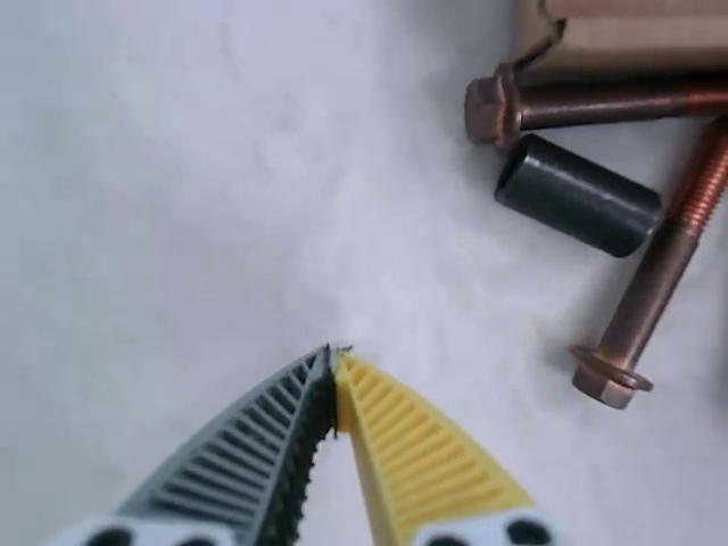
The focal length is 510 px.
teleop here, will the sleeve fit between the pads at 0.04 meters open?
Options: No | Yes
Yes
